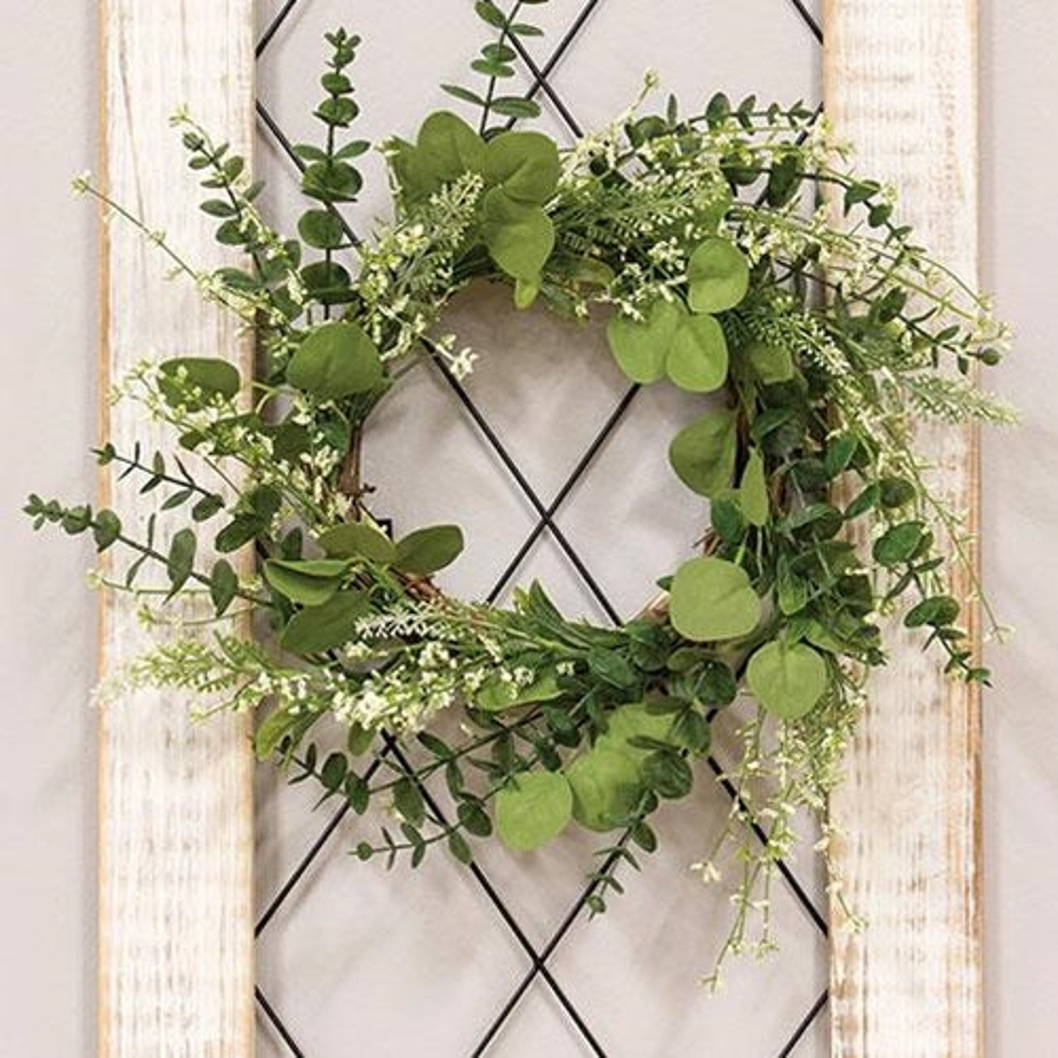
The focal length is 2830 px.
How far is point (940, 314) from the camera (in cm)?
128.3
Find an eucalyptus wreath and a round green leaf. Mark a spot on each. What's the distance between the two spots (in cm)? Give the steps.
Eucalyptus wreath: at (686, 314), depth ≈ 123.2 cm
Round green leaf: at (335, 362), depth ≈ 121.2 cm
Offset in the image plane ≈ 15.3 cm
Depth offset = 123.2 − 121.2 = 2.0 cm
Straight-line distance = √(offset in the image plane² + depth offset²) = √(15.3² + 2.0²) = 15.4 cm
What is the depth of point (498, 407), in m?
1.299
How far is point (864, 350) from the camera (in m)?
1.242
